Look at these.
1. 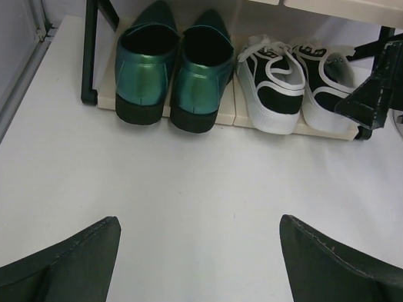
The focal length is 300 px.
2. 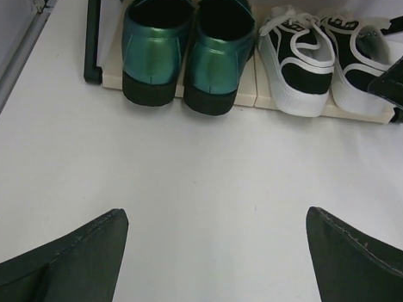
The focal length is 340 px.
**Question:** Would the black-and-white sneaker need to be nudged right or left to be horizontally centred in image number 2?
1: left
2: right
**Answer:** 1: left

